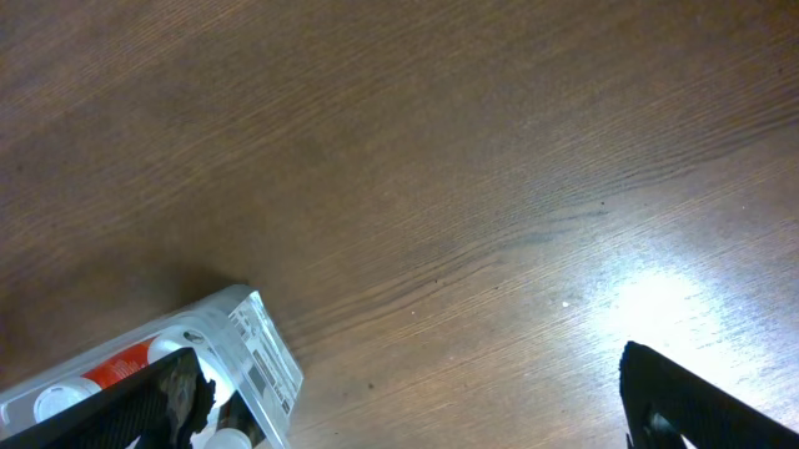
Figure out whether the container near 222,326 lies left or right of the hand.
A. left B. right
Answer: A. left
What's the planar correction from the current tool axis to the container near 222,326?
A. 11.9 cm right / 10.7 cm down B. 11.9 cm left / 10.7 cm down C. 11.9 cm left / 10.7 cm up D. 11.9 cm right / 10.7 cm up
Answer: B. 11.9 cm left / 10.7 cm down
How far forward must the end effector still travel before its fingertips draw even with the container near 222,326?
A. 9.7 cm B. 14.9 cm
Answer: B. 14.9 cm
